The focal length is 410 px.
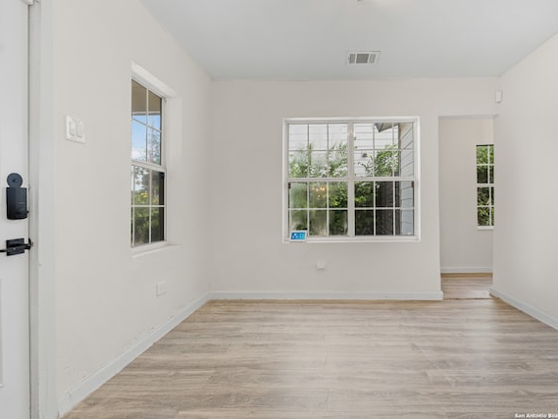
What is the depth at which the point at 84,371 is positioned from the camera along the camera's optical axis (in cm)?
239

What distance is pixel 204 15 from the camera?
3336mm

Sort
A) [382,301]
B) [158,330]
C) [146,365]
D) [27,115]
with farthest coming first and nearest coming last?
[382,301]
[158,330]
[146,365]
[27,115]

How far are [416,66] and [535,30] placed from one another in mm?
1161

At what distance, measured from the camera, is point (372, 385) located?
8.19 feet

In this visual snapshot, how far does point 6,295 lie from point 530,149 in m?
4.52

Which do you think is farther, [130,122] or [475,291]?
[475,291]

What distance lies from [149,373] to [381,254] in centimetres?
307

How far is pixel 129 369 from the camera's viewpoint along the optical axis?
2790 millimetres

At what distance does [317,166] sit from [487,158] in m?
3.47

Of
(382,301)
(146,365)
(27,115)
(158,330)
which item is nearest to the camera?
(27,115)

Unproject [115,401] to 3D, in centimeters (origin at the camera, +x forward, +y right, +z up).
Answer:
(231, -92, -108)

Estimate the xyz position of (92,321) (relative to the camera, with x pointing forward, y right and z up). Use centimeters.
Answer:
(247, -112, -67)

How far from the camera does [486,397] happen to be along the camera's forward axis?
229 cm

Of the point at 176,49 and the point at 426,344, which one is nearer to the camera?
the point at 426,344

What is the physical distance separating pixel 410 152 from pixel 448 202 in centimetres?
220

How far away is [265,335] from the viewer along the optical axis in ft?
11.6

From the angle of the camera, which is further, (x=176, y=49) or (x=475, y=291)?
(x=475, y=291)

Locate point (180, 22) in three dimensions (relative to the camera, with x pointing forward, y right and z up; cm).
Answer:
(345, -82, 157)

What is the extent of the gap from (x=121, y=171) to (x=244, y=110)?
244 centimetres

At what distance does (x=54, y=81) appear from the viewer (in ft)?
6.94

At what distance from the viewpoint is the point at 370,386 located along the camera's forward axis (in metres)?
2.48

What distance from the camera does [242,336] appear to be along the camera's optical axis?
3503mm
